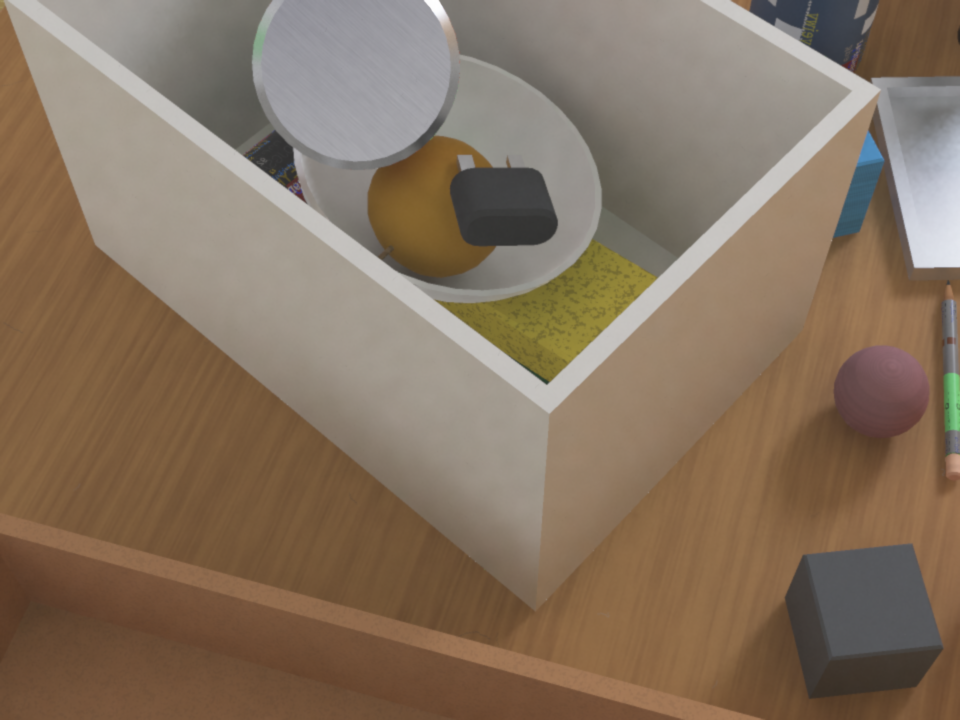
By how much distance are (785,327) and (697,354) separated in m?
0.11

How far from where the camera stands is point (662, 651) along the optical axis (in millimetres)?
625

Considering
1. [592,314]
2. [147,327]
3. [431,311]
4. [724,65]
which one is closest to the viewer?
[431,311]

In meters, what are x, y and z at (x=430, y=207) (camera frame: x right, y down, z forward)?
(-0.021, -0.065, 0.618)

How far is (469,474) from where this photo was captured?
58.2 centimetres

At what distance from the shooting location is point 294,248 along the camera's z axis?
0.56 meters

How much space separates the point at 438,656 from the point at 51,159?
0.38m

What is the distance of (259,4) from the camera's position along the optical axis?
0.72 m

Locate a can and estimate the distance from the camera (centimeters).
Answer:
(356, 77), 59.1 centimeters

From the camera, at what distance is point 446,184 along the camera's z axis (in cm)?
61.8

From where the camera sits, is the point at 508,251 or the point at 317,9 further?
the point at 508,251

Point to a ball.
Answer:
(881, 391)

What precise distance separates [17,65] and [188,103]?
0.494ft

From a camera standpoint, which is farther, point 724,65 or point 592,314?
point 592,314

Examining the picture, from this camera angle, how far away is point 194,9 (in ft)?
2.25

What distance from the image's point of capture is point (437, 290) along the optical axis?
24.38 inches

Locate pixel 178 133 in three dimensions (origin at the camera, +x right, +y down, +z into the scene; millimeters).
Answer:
(-117, -88, 563)

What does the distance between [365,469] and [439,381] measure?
14.4cm

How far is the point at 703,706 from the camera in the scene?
534mm
